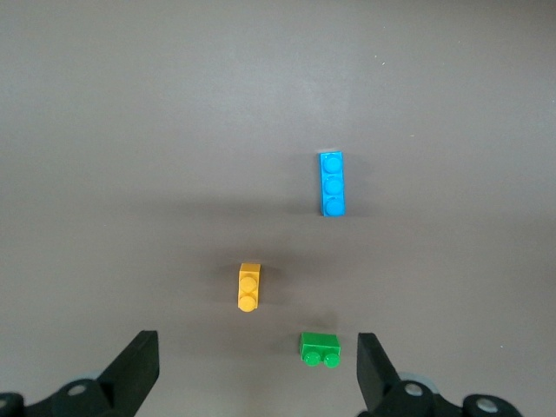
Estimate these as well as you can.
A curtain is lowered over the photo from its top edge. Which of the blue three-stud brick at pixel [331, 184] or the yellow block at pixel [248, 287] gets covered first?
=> the blue three-stud brick
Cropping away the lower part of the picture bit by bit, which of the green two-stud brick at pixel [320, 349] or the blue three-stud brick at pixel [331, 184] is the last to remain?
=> the blue three-stud brick
